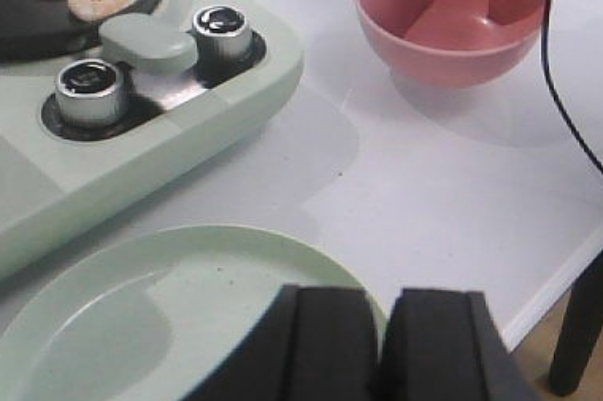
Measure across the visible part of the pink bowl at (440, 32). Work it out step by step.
Physical size ≈ 13.2 cm
Edge pixels: (357, 11), (541, 11)
Apparent size = 541 - 357 = 184 px
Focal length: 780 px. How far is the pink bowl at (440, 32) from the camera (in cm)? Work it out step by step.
Depth = focal length · physical size / apparent size = 780 · 13.2 / 184 = 56.0 cm
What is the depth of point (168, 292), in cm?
39.9
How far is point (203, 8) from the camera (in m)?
0.481
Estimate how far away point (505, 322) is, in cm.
41.6
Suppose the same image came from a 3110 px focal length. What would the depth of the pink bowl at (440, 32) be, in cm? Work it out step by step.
Depth = focal length · physical size / apparent size = 3110 · 13.2 / 184 = 223.1 cm
